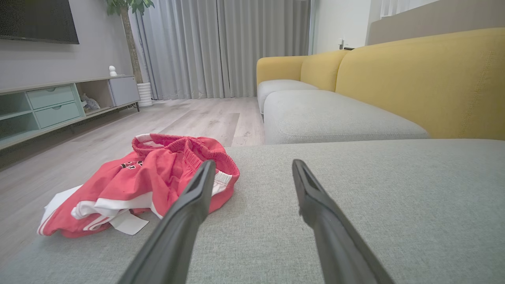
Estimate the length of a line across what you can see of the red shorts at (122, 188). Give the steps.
True span: about 28.2 cm
Edge pixels: (44, 210), (231, 158)
Span in pixels = sqrt((231 - 44)^2 + (210 - 158)^2) = 194 px
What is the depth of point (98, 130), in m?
1.997
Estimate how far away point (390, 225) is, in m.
0.221
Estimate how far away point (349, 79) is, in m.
1.401
